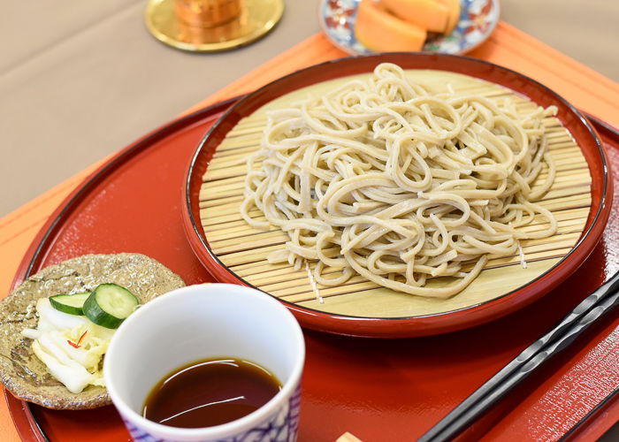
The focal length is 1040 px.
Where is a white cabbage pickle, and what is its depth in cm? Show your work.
Position in the image: (69, 346)
Endpoints: (36, 303), (103, 385)
Size in the image = √((103 − 36)² + (385 − 303)²) = 106 px
True size ≈ 5.2 cm
Distance from the camera = focal length × true size / size in the image = 1040 × 5.2 / 106 = 51.0 cm
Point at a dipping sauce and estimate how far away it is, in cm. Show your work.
Position in the image: (210, 393)
Endpoints: (142, 407), (277, 379)
Size in the image = √((277 − 142)² + (407 − 379)²) = 138 px
True size ≈ 6.1 cm
Distance from the camera = focal length × true size / size in the image = 1040 × 6.1 / 138 = 46.0 cm
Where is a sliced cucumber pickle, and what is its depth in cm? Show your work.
Position in the image: (110, 305)
Endpoints: (84, 311), (137, 299)
Size in the image = √((137 − 84)² + (311 − 299)²) = 54 px
True size ≈ 2.7 cm
Distance from the camera = focal length × true size / size in the image = 1040 × 2.7 / 54 = 52.0 cm
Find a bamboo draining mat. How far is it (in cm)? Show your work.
Position in the image: (356, 288)
Endpoints: (202, 224), (587, 211)
Size in the image = √((587 − 202)² + (224 − 211)²) = 385 px
True size ≈ 20.9 cm
Distance from the camera = focal length × true size / size in the image = 1040 × 20.9 / 385 = 56.5 cm
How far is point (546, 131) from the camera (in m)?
0.61
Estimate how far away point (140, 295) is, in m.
0.53
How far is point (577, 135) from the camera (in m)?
0.60
